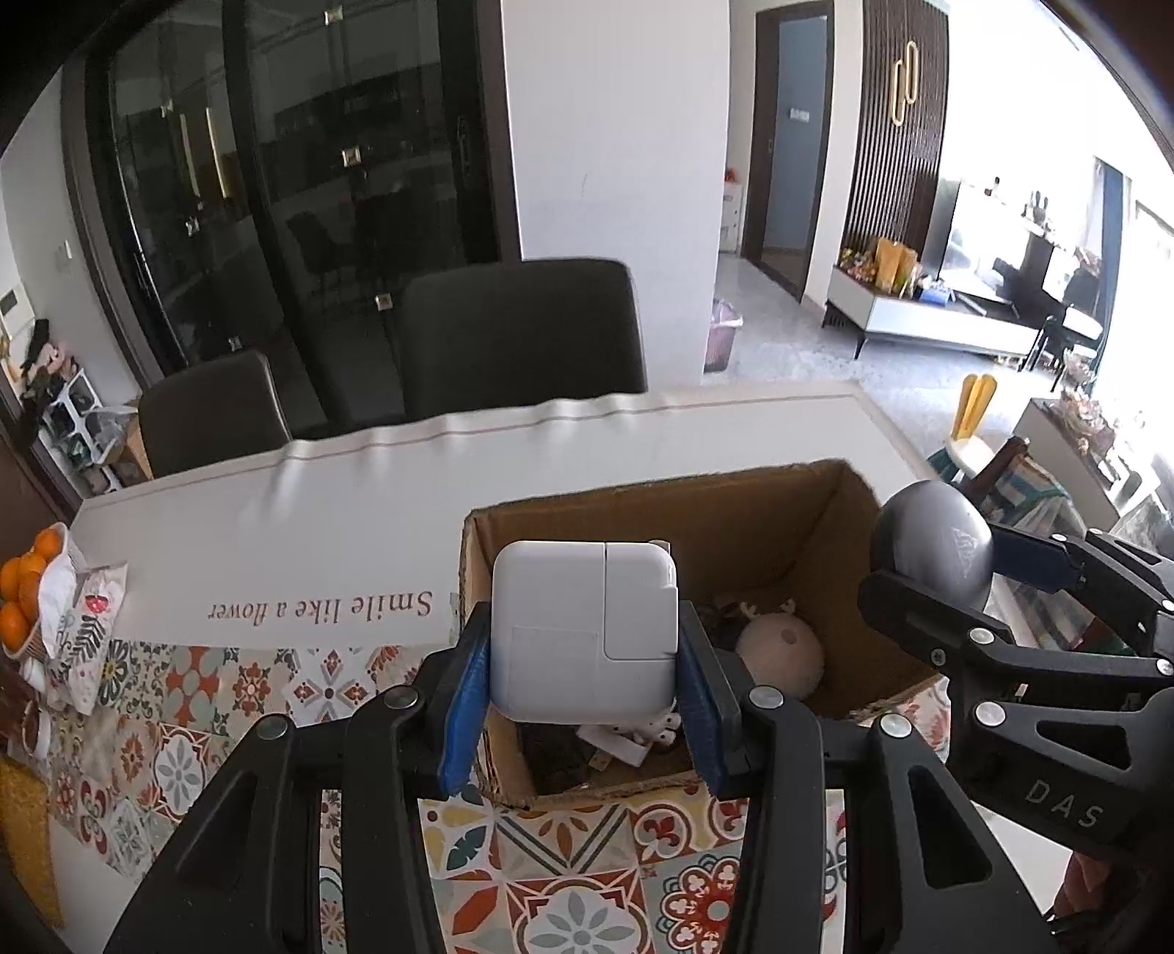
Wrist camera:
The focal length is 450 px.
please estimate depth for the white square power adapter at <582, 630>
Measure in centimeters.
9.7 centimeters

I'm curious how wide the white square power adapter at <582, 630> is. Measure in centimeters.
4.2 centimeters

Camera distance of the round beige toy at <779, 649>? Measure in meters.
0.277 meters

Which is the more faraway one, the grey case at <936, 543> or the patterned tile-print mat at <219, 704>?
the patterned tile-print mat

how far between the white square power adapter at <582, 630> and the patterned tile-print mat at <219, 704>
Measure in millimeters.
421 millimeters

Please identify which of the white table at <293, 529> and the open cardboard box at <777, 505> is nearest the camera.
the open cardboard box

